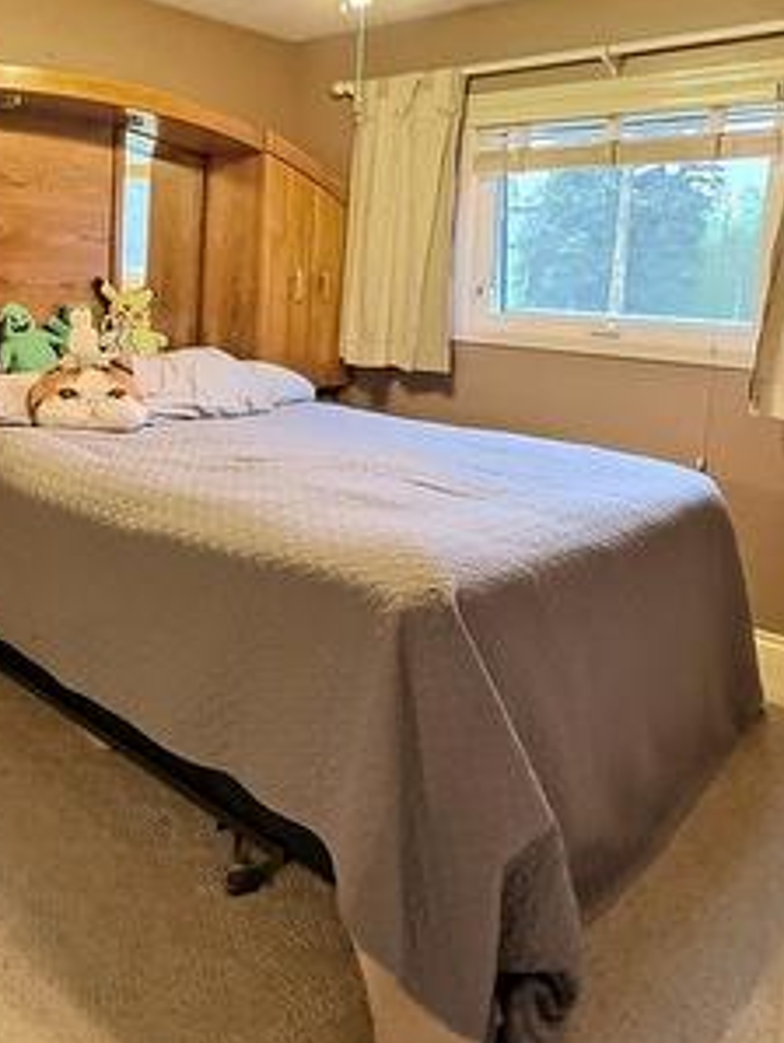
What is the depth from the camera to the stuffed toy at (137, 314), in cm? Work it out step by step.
Edges: (131, 282), (131, 358)
Physical size across the view: about 30.8 cm
Size in the image = 358 - 282 = 76 px
Focal length: about 900 px
Depth = focal length * physical size / size in the image = 900 * 30.8 / 76 = 364.7 cm
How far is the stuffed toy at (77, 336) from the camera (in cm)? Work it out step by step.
Edges: (67, 306), (84, 367)
Physical size across the view: about 24.6 cm
Size in the image = sqrt((84 - 67)^2 + (367 - 306)^2) = 63 px
Depth = focal length * physical size / size in the image = 900 * 24.6 / 63 = 351.4 cm
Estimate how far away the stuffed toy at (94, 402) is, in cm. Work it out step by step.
Edges: (26, 403), (145, 404)
Physical size across the view: about 38.0 cm
Size in the image = sqrt((145 - 26)^2 + (404 - 403)^2) = 119 px
Depth = focal length * physical size / size in the image = 900 * 38.0 / 119 = 287.4 cm
